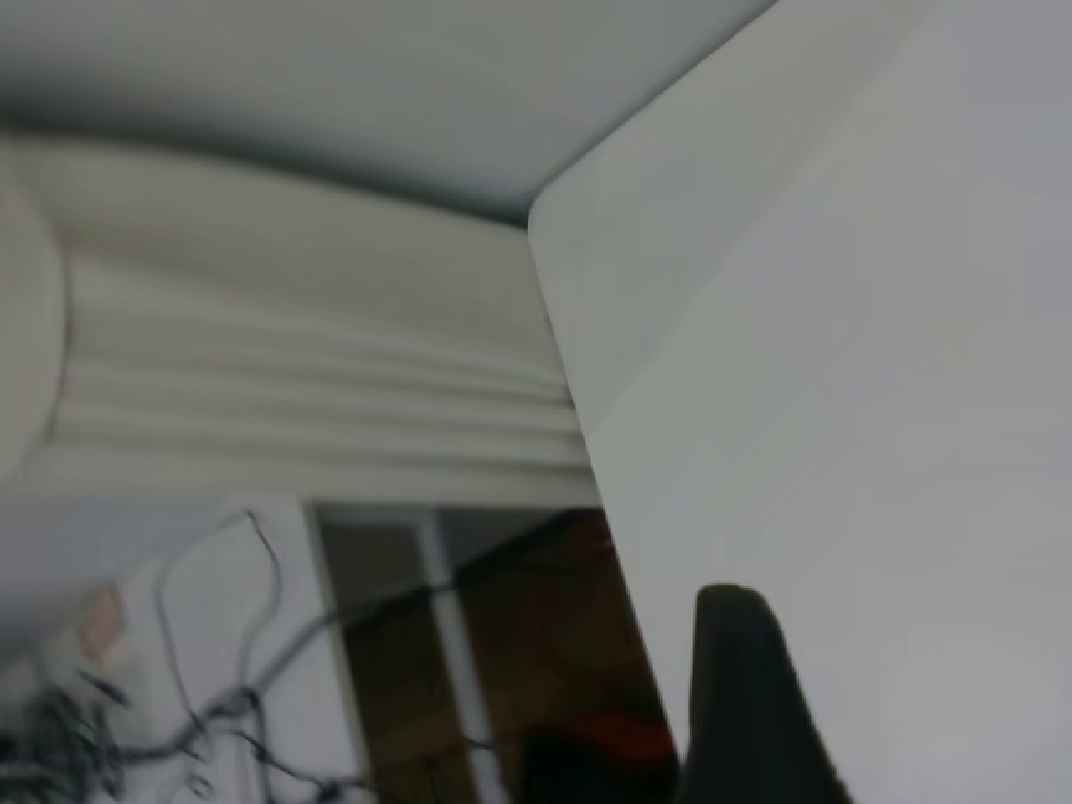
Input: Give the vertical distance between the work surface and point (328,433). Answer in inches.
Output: About 6.0 inches.
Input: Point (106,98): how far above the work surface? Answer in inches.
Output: About 11.0 inches.
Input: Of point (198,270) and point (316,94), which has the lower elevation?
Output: Point (316,94).
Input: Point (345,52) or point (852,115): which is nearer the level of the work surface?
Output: Point (852,115).
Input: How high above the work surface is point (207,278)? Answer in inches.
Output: About 9.7 inches.
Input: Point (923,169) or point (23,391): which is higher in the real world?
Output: Point (23,391).
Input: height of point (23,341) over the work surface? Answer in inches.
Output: About 12.9 inches.
